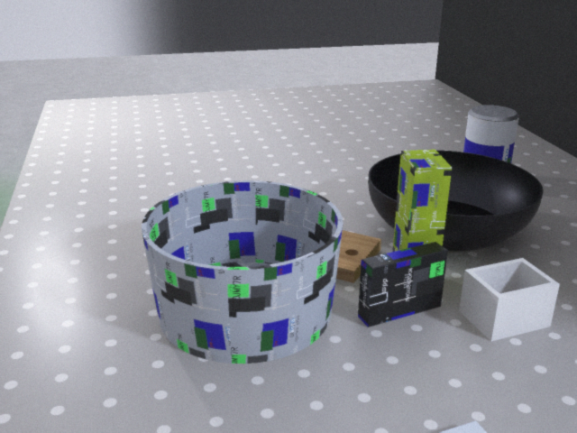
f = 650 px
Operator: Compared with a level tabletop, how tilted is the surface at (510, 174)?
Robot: 82 degrees
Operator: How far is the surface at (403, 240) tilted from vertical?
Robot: 0 degrees
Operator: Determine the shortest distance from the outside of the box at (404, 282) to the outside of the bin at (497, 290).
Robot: 2 centimetres
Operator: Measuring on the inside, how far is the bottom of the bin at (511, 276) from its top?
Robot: 5 centimetres
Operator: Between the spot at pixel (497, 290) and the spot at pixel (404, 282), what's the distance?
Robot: 11 centimetres
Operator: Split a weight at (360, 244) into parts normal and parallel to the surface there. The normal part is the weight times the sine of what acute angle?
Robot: 90 degrees
